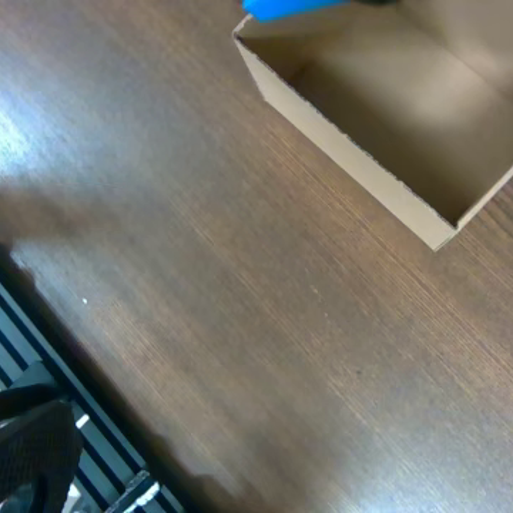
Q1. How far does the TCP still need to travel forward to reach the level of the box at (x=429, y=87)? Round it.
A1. Around 33 centimetres forward.

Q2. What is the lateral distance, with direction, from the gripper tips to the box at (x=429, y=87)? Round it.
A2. Probably 10 centimetres right.

